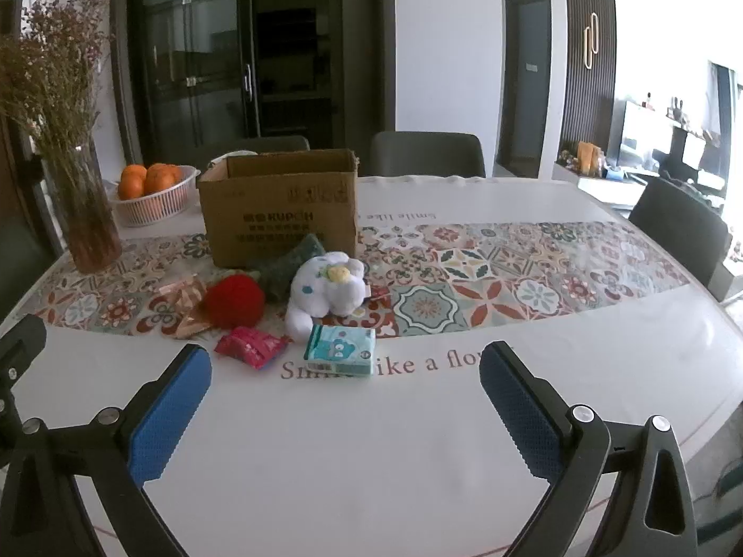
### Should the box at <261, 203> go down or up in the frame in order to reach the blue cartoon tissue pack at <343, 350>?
Down

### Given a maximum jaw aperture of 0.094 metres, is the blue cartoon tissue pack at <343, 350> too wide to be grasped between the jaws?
No

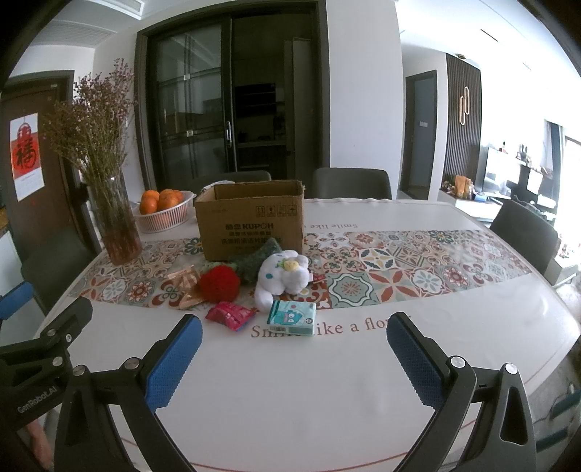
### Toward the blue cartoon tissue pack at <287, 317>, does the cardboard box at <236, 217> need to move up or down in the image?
Down

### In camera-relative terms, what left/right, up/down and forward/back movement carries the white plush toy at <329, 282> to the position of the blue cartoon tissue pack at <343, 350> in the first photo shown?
Right 0.018 metres, then down 0.067 metres, then back 0.057 metres

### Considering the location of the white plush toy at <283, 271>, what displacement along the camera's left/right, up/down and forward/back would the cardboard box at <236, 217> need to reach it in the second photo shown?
Right 0.100 metres, then down 0.105 metres, then back 0.064 metres

